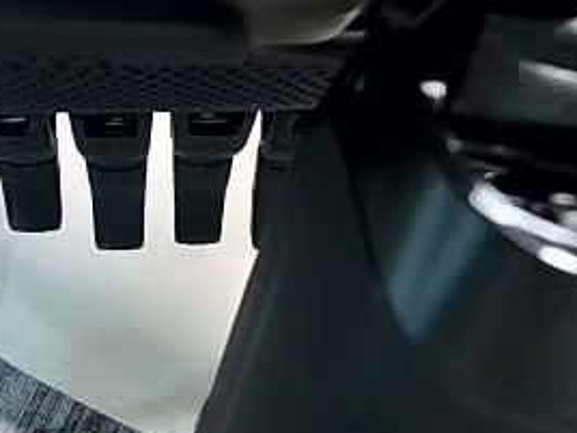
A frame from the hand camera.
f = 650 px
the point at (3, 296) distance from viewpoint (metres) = 0.387
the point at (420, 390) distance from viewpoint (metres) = 0.060
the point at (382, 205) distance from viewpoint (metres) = 0.060
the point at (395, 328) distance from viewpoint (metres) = 0.059
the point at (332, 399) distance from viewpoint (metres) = 0.065
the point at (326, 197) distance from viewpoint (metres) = 0.065
